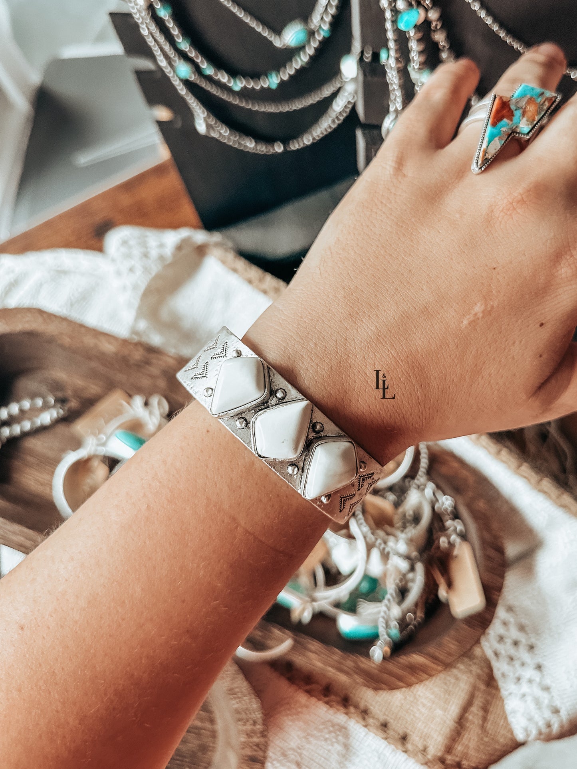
Input: Which would the camera see as farther away: the turquoise and orange stone ring or the silver cuff bracelet at (280, 425)?
Output: turquoise and orange stone ring
Input: Please, the length of the turquoise and orange stone ring (inches)? Number only.
Output: 1.2
Input: The white stone on cuff at (238, 384), length end to end (inches)? Number only.
Output: 0.7
Input: How wide does the white stone on cuff at (238, 384) measure (inches)? Number only.
Output: 0.5
